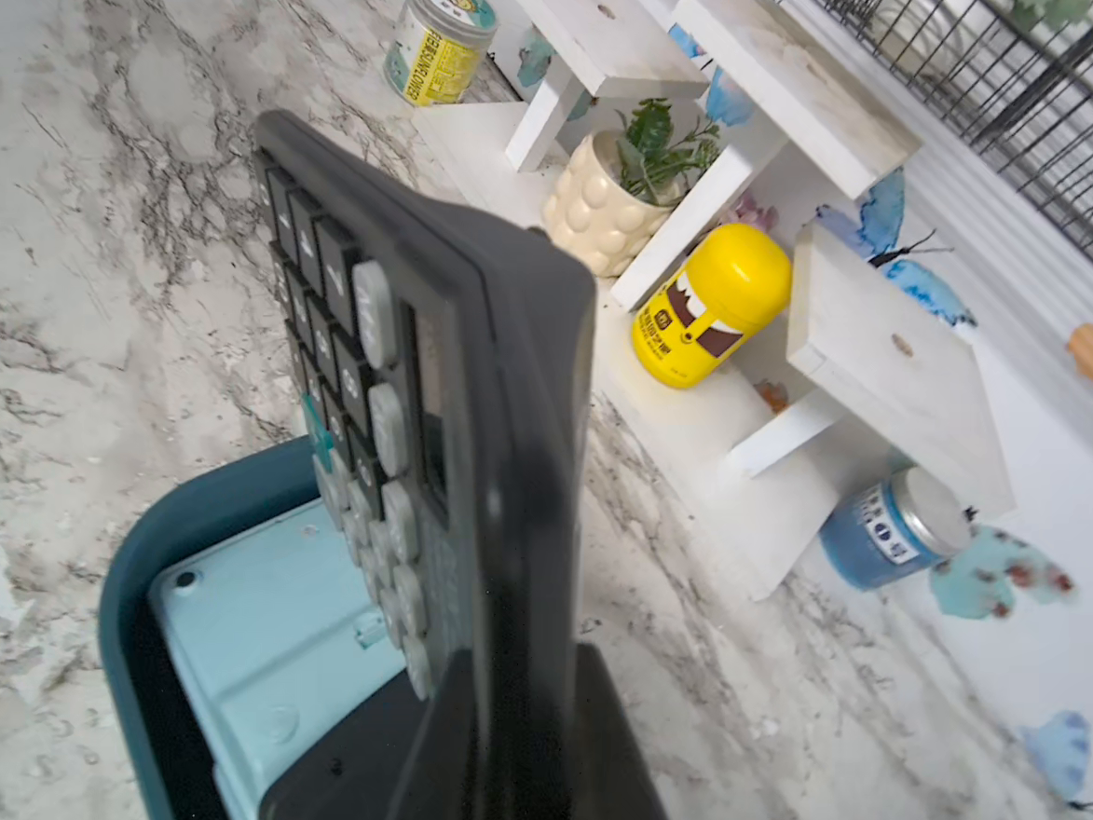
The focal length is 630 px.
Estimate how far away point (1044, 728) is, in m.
0.48
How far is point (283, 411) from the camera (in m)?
0.36
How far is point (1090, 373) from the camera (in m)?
0.43
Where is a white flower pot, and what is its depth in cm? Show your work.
Position in the image: (598, 223)
Endpoints: (564, 170), (649, 239)
Apparent size = √((649 − 564)² + (239 − 170)²) = 109 px
Actual size ≈ 8.6 cm
Distance from the camera = focal length × actual size ÷ apparent size = 630 × 8.6 ÷ 109 = 49.7 cm
